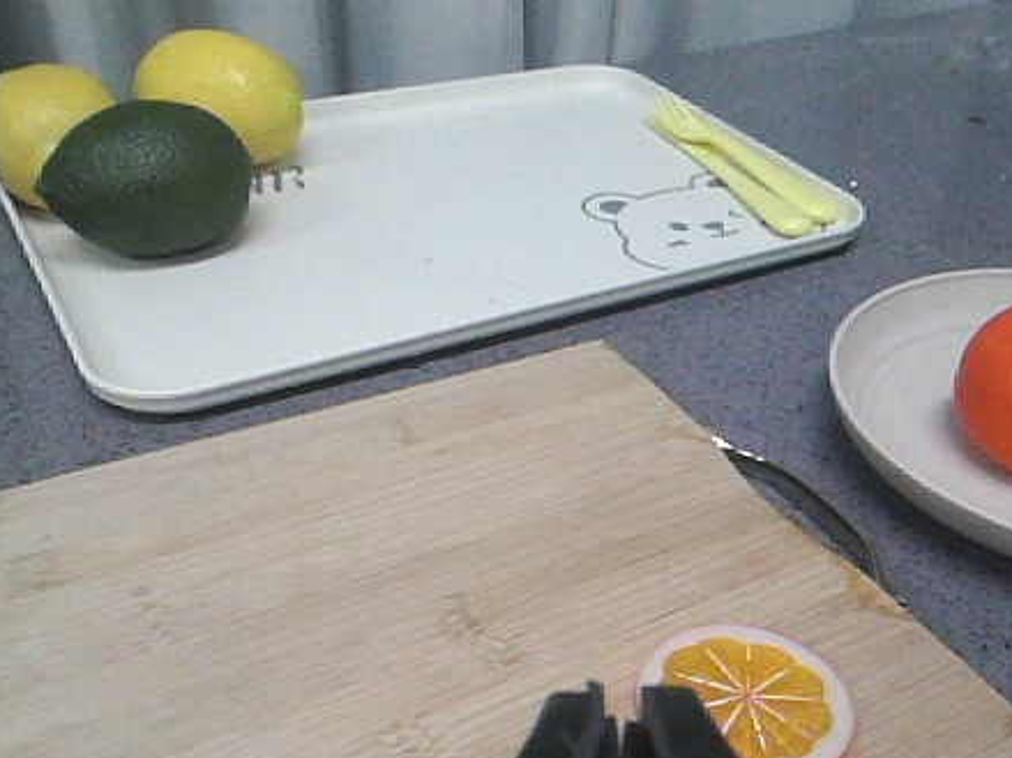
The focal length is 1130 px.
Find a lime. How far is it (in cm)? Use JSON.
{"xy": [148, 178], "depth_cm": 47.6}
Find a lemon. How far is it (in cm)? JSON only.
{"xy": [220, 70], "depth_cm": 55.4}
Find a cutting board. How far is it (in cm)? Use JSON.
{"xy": [206, 685], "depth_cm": 30.5}
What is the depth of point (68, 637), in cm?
31.5
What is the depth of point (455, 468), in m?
0.39
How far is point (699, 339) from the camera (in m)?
0.50
